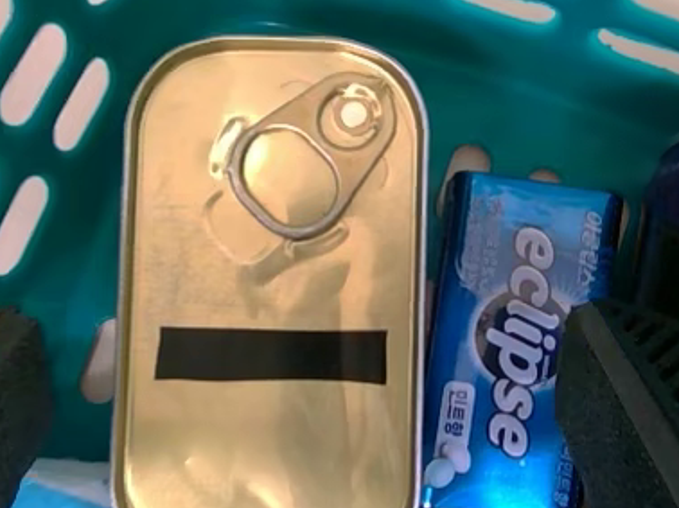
Please estimate how far the spot at (643,282) lies from the gold tin seen at (263,462).
1: 3.7 cm
2: 5.7 cm
3: 8.7 cm
Answer:
3
Please estimate how far the small blue pack seen at (507,345) lies from the spot at (295,205).
1: 3.3 cm
2: 5.8 cm
Answer:
2
Please estimate how far the spot at (63,92) lies from the spot at (536,43).
1: 57.6 cm
2: 32.8 cm
3: 10.6 cm
4: 18.7 cm
Answer:
3
Please estimate how far the spot at (669,60) lies from the spot at (388,388).
1: 5.1 cm
2: 2.8 cm
3: 9.4 cm
Answer:
3
